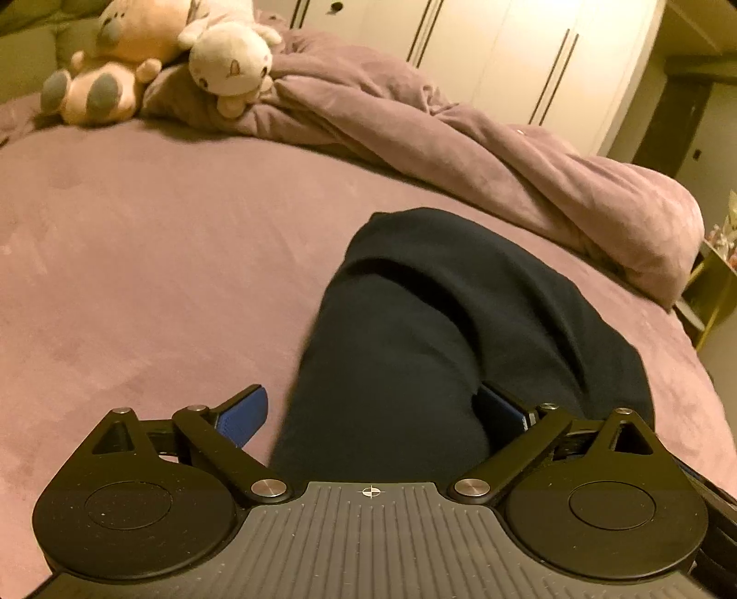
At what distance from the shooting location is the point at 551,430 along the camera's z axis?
0.264ft

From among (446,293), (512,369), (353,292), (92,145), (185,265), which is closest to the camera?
(512,369)

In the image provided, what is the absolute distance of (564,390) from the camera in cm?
15.7

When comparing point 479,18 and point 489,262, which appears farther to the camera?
point 479,18

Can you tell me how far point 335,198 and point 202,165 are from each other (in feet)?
0.705

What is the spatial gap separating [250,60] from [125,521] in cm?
65.1

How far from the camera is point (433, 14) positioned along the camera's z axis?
1.411 meters

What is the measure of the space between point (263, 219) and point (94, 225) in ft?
0.661

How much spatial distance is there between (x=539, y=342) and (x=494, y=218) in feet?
1.538

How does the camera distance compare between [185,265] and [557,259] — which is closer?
[185,265]

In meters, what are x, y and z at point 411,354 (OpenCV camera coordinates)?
(0.019, 0.022, 0.153)

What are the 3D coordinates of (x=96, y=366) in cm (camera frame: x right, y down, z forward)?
(-18.5, 4.2, 17.7)

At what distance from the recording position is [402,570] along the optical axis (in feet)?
0.136

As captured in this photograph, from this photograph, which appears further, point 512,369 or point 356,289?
point 356,289

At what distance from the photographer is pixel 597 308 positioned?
0.438 metres

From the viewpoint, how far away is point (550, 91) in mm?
1499

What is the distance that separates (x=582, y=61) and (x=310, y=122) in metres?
1.853

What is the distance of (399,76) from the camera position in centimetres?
61.2

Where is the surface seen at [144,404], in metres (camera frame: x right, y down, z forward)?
(-0.138, 0.062, 0.174)

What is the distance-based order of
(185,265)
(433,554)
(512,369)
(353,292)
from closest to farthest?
(433,554) → (512,369) → (353,292) → (185,265)

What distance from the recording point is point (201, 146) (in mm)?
509

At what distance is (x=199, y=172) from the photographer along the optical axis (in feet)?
1.412

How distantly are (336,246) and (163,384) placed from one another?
234mm
